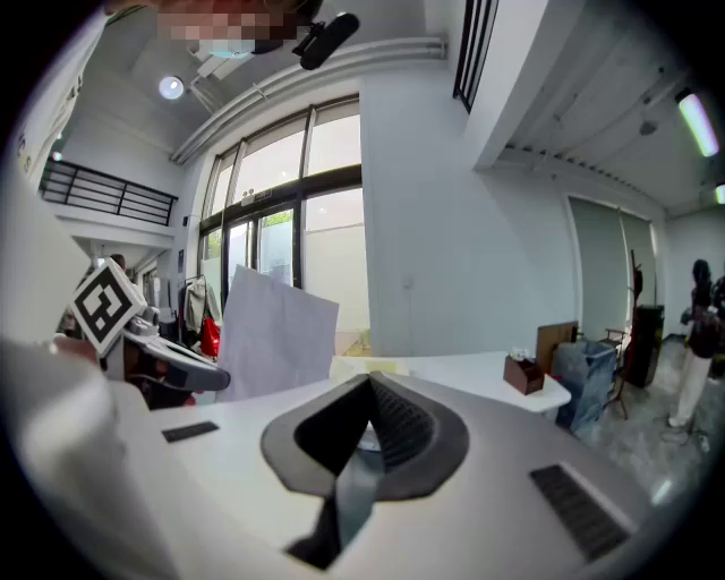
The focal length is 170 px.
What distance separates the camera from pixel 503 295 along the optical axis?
4.300 ft

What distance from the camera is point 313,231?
2070 millimetres

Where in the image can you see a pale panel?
(278, 333)

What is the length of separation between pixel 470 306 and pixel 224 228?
377.6 cm

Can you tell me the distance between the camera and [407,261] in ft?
5.00

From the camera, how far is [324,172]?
6.506ft

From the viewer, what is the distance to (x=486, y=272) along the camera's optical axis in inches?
53.22

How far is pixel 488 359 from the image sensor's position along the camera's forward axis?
0.80 metres

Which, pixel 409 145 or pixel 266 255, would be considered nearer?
pixel 409 145

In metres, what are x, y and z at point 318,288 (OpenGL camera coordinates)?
(-0.580, 0.001, -2.032)

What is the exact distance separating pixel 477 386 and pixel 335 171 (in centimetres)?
250.6

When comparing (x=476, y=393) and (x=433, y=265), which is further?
(x=433, y=265)

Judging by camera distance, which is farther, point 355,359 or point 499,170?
point 499,170

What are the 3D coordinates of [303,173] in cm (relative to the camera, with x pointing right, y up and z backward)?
(-90.5, 162.9, -208.6)

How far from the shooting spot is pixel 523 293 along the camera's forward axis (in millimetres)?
1258

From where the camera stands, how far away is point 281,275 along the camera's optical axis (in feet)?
7.08

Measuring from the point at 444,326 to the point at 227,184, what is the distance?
454.4 cm

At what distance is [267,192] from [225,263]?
139.4cm
